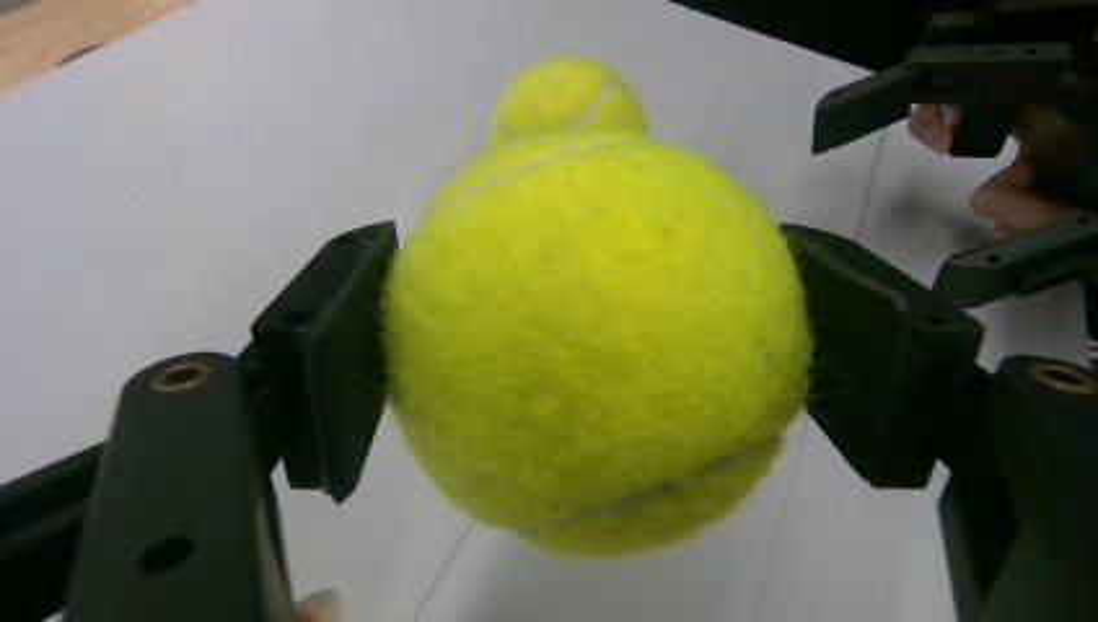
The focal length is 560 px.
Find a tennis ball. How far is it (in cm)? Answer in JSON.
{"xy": [596, 325], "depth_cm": 7.3}
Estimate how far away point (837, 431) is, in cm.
9.0
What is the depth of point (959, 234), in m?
0.284
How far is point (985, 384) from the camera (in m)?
0.074
